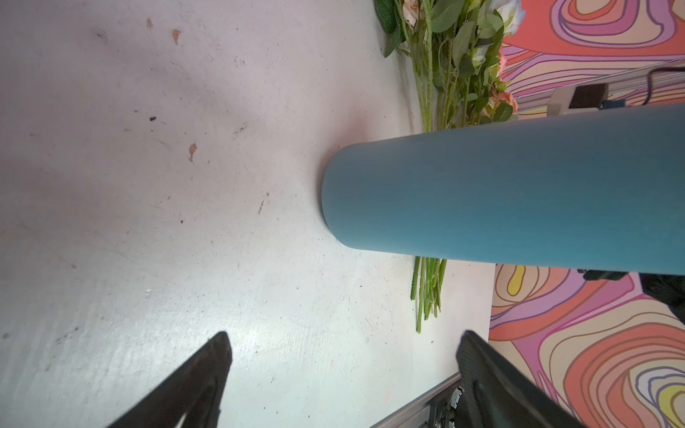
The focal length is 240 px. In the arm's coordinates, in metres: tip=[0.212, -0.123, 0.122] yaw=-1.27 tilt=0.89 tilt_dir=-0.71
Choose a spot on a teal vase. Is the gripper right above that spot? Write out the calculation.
Teal vase: pixel (500, 193)
Going straight down, the gripper lands at: (232, 281)
Gap right in the picture ≈ 0.080 m
Gap up in the picture ≈ 0.057 m
Picture right, in the arm's axes = (cos(yaw), sin(yaw)) = (cos(-1.27), sin(-1.27)) = (0.296, -0.955)
Picture up, in the arm's axes = (-sin(yaw), cos(yaw)) = (0.955, 0.296)
Move = gap right × picture right + gap up × picture up = 0.080 × (0.296, -0.955) + 0.057 × (0.955, 0.296) = (0.078, -0.060) m
Goal = tip + move = (0.212, -0.123) + (0.078, -0.060) = (0.290, -0.183) m
Length of the move = √(0.078² + (-0.060)²) = 0.098 m
Lined up (within 0.02 m)? 0.098 ≥ 0.02, so no
